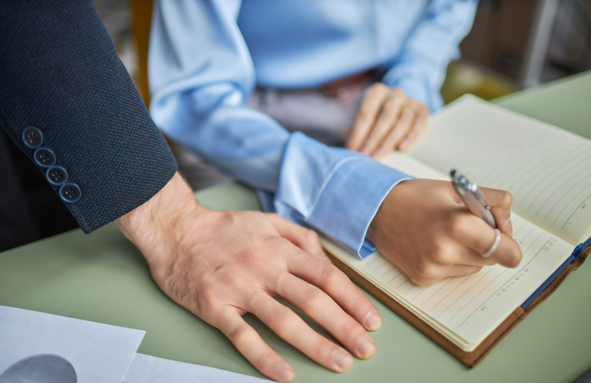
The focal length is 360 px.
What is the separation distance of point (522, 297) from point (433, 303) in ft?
0.29

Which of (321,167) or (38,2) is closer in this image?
(38,2)

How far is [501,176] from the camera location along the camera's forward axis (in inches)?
20.5

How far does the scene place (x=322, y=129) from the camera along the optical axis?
0.87 meters

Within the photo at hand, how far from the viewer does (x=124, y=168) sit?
39 cm

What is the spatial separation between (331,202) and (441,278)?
0.55 feet

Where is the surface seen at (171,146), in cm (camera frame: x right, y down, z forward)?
(-38, -14, 109)

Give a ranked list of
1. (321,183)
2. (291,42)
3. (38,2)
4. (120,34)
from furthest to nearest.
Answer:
1. (120,34)
2. (291,42)
3. (321,183)
4. (38,2)

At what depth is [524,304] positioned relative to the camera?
38 cm

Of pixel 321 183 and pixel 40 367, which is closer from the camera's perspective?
pixel 40 367

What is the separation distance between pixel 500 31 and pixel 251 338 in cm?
234

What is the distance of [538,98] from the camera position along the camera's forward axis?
2.63 ft

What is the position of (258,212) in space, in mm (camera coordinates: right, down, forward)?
(-50, 28, 484)

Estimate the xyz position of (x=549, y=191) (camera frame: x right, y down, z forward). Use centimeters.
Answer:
(33, 0, 47)

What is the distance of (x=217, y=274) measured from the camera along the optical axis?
1.33 feet

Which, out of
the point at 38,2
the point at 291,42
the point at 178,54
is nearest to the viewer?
the point at 38,2

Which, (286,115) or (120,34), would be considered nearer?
(286,115)

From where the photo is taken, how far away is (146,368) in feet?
1.11

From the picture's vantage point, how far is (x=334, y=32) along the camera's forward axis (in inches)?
31.7

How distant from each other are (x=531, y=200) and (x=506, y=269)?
4.9 inches

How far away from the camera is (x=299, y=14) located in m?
0.78

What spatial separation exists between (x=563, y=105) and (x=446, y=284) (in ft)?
2.00

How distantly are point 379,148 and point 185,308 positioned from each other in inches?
15.8
